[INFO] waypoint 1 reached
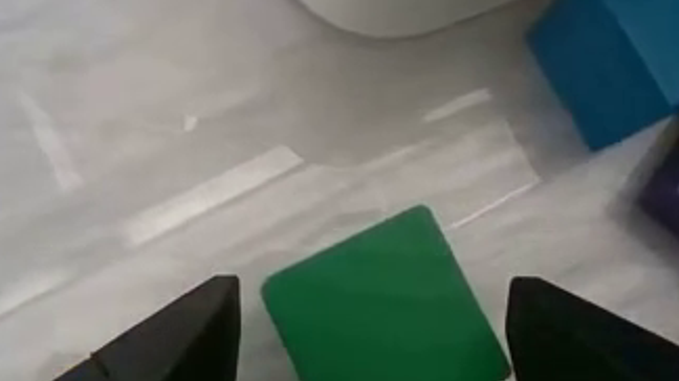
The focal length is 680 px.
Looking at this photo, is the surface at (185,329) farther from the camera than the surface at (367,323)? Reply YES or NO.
NO

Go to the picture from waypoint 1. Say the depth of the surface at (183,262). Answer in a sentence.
The depth is 13.4 centimetres.

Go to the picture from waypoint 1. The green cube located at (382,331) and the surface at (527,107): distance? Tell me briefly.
Somewhere around 6.6 centimetres.

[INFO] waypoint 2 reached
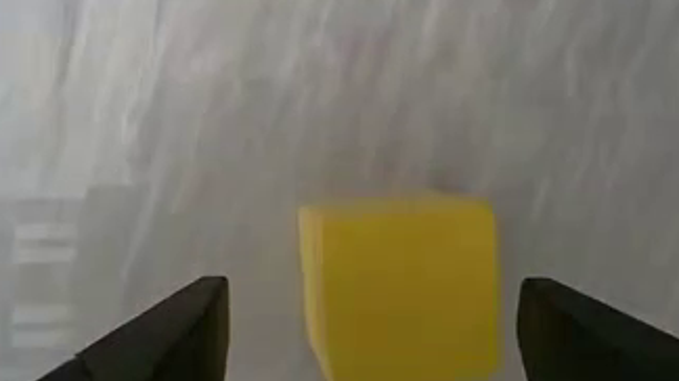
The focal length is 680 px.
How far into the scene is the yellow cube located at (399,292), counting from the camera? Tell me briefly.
11.1 centimetres from the camera.

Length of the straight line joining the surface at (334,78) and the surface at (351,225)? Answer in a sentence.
The distance is about 4.0 centimetres.

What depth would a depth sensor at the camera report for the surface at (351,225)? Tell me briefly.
Roughly 11.0 centimetres.

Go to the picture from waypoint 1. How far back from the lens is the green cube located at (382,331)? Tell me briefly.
Roughly 10.5 centimetres from the viewpoint.

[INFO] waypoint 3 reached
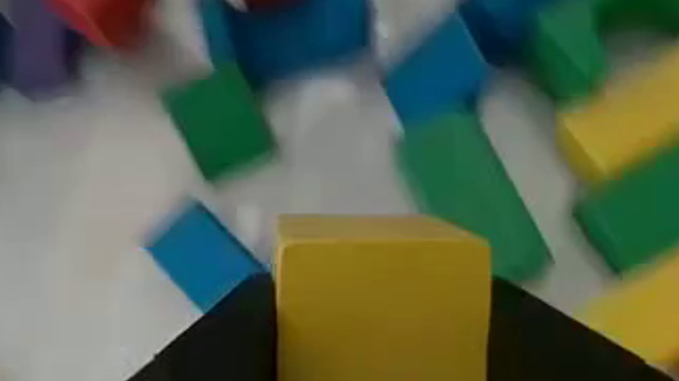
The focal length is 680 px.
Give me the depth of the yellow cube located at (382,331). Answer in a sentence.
I'd say 9.4 centimetres.

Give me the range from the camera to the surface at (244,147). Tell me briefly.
Looks like 24.4 centimetres.

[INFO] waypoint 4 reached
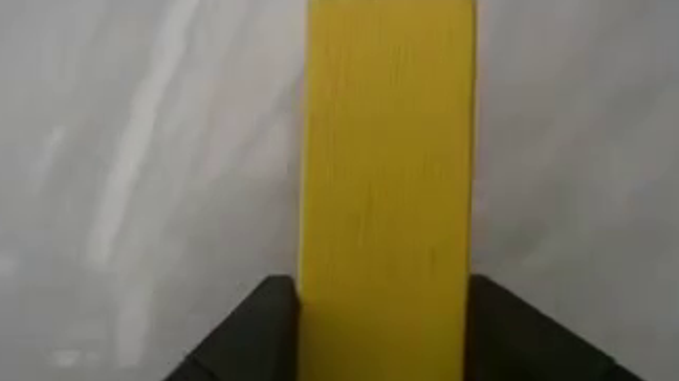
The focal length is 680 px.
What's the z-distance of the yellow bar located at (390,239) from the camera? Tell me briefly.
About 9.1 centimetres from the camera.

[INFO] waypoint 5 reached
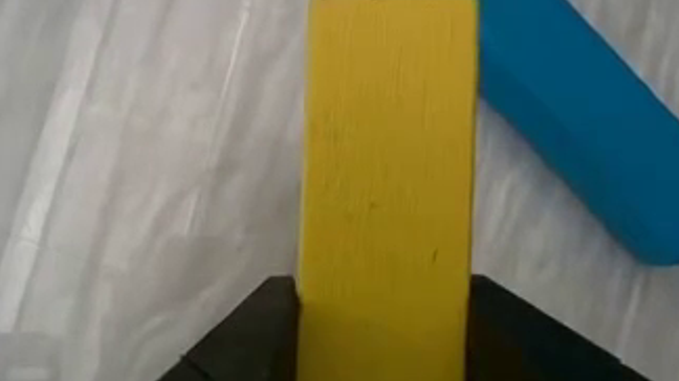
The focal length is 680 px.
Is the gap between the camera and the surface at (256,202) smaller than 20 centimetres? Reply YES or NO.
YES

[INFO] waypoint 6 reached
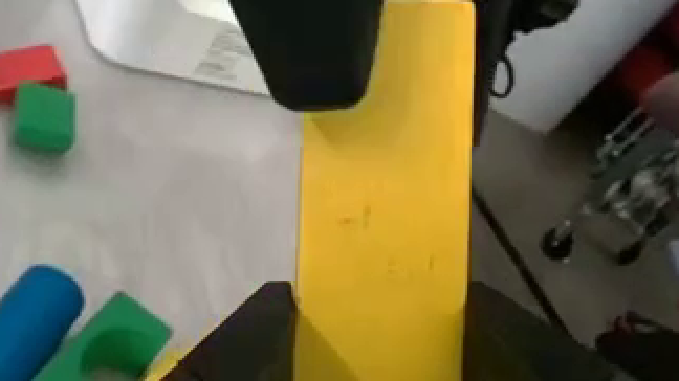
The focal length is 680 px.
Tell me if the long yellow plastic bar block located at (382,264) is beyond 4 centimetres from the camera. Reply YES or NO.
YES

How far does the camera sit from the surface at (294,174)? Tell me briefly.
Roughly 47.3 centimetres from the viewpoint.

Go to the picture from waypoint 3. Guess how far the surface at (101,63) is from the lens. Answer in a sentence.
I'd say 27.3 centimetres.

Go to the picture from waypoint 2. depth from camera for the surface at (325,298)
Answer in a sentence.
I'd say 11.0 centimetres.

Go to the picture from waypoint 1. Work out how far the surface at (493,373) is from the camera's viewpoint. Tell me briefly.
Depth: 10.5 centimetres.

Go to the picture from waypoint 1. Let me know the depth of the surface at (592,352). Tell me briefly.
Roughly 8.1 centimetres from the viewpoint.

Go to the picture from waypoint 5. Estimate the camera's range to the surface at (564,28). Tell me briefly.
About 15.3 centimetres from the camera.

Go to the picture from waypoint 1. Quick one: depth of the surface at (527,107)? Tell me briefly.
Around 14.7 centimetres.

